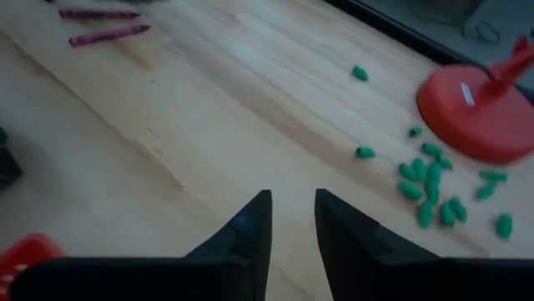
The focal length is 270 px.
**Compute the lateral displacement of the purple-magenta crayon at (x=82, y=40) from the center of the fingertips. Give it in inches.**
9.2 inches left

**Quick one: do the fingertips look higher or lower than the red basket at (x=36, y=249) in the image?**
higher

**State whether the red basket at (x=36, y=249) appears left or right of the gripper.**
left

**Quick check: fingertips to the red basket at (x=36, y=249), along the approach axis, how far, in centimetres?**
approximately 2.8 centimetres

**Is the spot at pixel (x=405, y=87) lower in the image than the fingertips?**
no

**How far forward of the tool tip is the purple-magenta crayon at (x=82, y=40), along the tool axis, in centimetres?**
approximately 24.8 centimetres

